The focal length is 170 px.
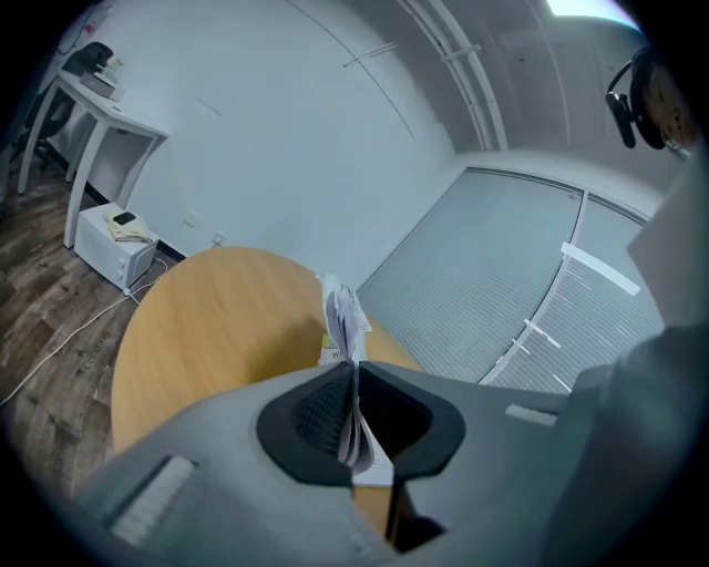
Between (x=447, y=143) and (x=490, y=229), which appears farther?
(x=447, y=143)

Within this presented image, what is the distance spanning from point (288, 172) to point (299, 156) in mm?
141

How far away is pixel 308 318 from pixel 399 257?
1.114 m

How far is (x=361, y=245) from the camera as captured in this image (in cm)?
152.5

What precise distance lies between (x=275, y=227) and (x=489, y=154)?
2.195m

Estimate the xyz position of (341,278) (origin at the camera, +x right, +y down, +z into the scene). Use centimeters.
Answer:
(-10.9, -2.4, 154.6)

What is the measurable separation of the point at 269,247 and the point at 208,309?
46.64 inches

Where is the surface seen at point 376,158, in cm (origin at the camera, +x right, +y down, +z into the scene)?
(19.2, -103.9, 122.5)

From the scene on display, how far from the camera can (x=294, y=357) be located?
24.0 cm

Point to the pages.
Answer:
(343,320)

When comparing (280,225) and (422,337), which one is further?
(280,225)

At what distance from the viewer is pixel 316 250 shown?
4.539 ft

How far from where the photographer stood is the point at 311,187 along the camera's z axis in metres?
1.151

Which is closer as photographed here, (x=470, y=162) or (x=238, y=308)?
(x=238, y=308)

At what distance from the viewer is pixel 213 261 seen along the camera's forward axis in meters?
0.252

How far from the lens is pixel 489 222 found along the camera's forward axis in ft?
3.128

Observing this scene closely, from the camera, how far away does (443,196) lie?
4.418ft

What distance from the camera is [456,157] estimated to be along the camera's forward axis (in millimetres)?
1461
